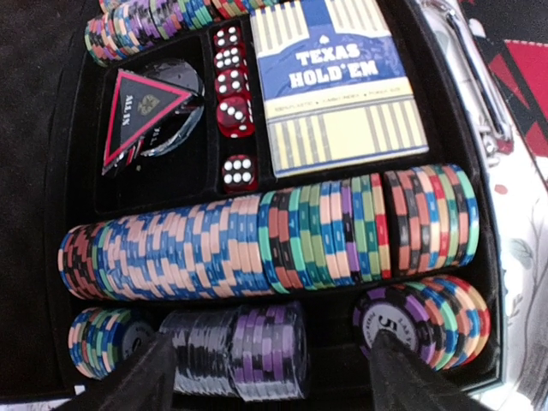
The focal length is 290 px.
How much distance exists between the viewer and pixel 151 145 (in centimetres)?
14.6

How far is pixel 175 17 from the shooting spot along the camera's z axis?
0.135 meters

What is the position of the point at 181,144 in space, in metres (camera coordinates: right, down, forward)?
(-0.049, -0.032, 0.153)

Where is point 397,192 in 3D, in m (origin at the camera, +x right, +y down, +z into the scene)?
(0.041, -0.003, 0.090)

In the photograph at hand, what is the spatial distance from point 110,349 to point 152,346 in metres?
0.043

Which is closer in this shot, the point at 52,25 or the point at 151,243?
the point at 151,243

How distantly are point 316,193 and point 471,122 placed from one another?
0.235ft

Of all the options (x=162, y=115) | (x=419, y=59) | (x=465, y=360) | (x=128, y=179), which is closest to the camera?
(x=465, y=360)

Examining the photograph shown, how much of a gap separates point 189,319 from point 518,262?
159 millimetres

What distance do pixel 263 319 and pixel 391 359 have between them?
46 millimetres

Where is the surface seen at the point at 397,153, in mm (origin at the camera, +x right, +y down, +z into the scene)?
(50, -19, 109)

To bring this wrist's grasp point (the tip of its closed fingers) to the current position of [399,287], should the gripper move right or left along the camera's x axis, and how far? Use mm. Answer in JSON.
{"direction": "right", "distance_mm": 47}

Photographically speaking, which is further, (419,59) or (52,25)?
(52,25)

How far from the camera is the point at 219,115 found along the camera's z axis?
0.437ft

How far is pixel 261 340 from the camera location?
92 millimetres

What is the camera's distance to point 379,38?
0.115 meters

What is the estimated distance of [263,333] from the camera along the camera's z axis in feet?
0.305

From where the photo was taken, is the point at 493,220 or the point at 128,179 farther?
the point at 128,179

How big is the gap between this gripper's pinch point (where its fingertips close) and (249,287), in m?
0.024

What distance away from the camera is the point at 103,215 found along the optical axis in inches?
5.42

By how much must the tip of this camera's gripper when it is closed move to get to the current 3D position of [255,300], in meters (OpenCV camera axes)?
(-0.007, -0.010, 0.024)

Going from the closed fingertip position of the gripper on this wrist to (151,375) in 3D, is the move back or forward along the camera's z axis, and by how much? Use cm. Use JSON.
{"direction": "back", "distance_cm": 2.0}

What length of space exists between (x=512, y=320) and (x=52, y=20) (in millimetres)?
352

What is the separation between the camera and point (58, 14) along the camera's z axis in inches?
5.90

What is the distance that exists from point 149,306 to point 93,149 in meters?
0.092

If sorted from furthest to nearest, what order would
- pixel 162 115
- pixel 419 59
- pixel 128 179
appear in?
pixel 128 179 → pixel 162 115 → pixel 419 59

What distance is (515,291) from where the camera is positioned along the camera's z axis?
108 millimetres
